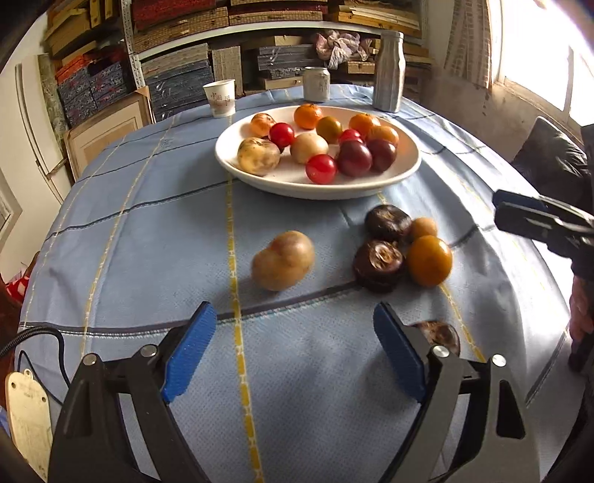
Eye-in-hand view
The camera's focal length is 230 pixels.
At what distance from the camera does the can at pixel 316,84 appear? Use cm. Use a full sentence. The range from the camera to the can at pixel 316,84 is 43.3 centimeters.
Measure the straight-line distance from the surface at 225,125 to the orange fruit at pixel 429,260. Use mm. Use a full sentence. The real-world distance between the surface at 225,125 and the orange fruit at pixel 429,260 is approximately 427 millimeters.
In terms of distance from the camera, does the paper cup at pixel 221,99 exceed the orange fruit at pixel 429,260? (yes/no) yes
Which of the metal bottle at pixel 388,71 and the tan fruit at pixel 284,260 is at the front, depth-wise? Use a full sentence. Checking the metal bottle at pixel 388,71 against the tan fruit at pixel 284,260, the one with less depth is the tan fruit.
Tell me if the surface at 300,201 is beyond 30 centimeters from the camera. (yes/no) no
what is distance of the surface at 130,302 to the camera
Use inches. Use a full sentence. Measured from the camera, the surface at 130,302 is 6.1 inches away.
